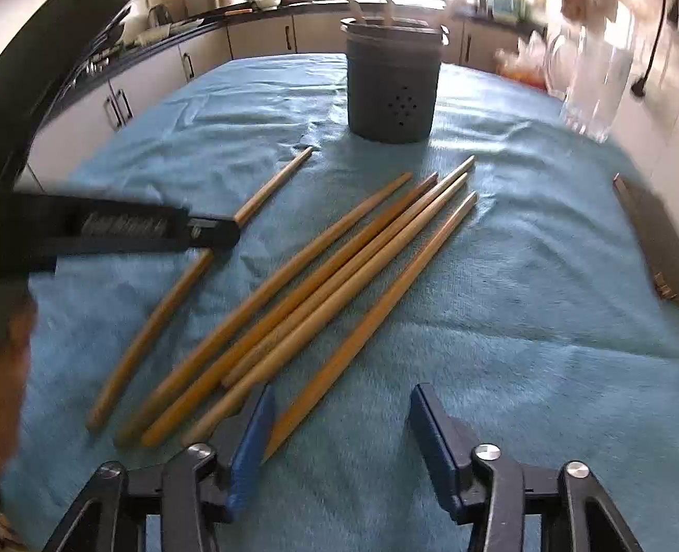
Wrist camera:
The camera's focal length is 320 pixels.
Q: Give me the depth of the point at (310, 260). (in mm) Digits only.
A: 170
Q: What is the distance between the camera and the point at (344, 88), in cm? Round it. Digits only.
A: 34
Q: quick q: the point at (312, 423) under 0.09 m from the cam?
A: No.
